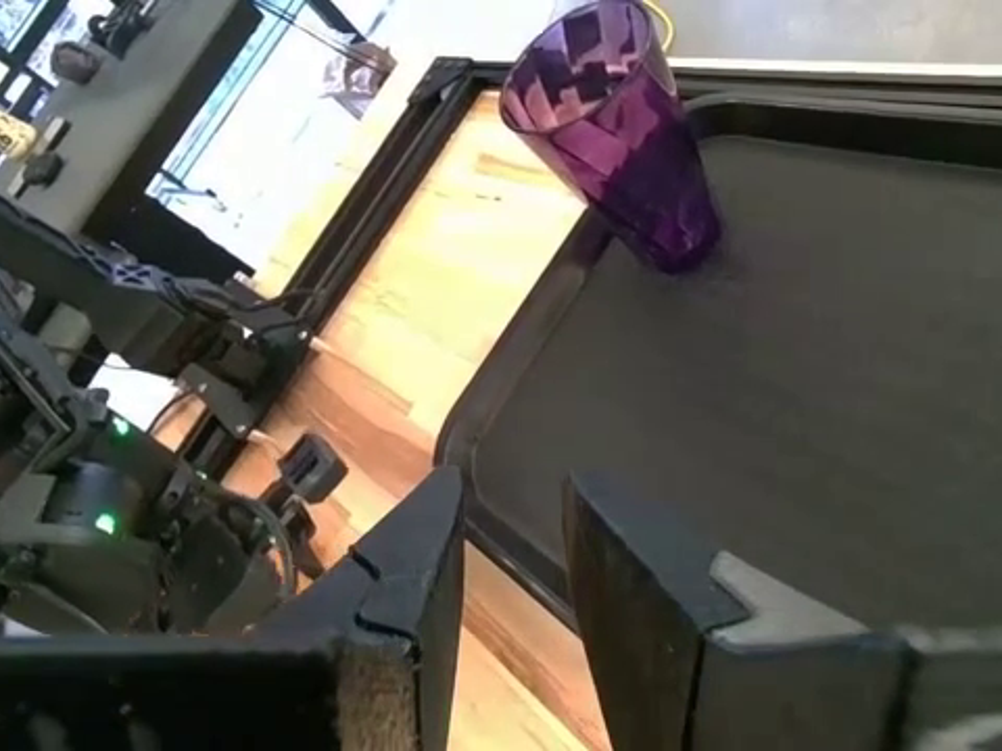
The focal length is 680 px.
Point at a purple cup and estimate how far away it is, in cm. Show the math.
Position in the image: (564, 80)
Edge pixels: (550, 166), (686, 119)
Span in the image = √((686 - 550)² + (166 - 119)²) = 144 px
Real span ≈ 7.9 cm
Distance from the camera = focal length · real span / span in the image = 680 · 7.9 / 144 = 37.3 cm
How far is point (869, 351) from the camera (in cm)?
36.6
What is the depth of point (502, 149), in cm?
63.8
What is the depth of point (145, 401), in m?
0.824
